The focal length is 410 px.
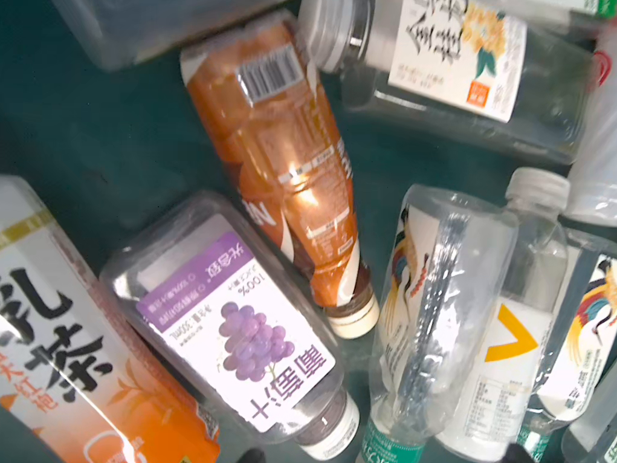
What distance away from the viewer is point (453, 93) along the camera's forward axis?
0.203 metres

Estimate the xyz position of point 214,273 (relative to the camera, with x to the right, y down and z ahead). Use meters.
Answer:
(-0.042, 0.018, 0.203)

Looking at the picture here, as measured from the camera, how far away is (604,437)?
13.26 inches

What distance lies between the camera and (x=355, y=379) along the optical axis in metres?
0.285

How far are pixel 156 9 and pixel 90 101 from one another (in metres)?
0.073

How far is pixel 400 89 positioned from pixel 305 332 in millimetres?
128

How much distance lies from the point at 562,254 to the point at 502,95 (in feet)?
0.384

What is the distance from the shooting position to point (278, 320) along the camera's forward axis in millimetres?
218

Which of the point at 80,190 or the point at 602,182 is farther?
the point at 602,182

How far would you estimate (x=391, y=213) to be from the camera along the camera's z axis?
0.266 meters

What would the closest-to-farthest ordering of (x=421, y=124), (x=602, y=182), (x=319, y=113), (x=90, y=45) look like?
(x=90, y=45), (x=319, y=113), (x=421, y=124), (x=602, y=182)

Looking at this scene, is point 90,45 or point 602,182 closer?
point 90,45

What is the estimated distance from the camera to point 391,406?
0.239 meters

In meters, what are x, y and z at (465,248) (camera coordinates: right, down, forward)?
(0.082, 0.008, 0.200)

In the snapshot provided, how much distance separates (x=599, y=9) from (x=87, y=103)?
297 millimetres

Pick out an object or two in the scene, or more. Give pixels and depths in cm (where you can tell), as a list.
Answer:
- white bottle [501,353]: 24.3 cm
- grape bottle [237,328]: 21.2 cm
- milk-tea bottle [17,334]: 17.3 cm
- creased clear bottle [437,302]

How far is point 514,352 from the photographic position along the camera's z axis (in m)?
0.242

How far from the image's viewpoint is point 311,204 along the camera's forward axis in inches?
7.60
